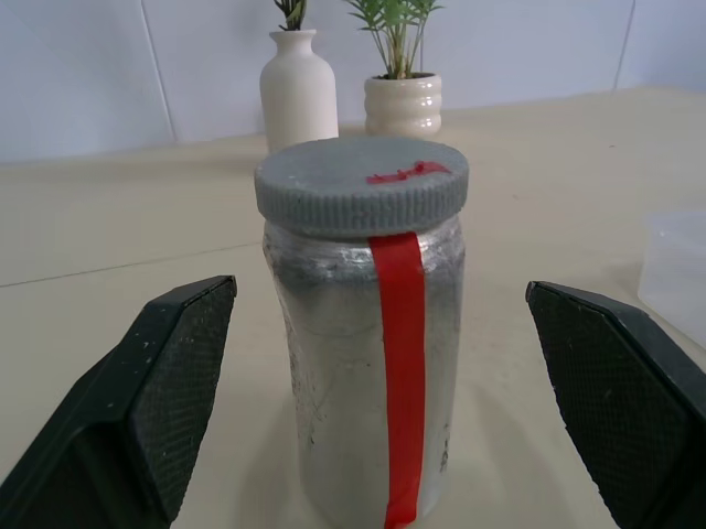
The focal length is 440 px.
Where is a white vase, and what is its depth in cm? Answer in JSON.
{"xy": [298, 82], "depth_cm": 41.3}
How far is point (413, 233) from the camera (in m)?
0.088
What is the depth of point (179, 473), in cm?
6.9
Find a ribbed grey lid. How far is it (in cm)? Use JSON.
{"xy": [327, 187], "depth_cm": 8.6}
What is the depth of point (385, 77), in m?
0.551
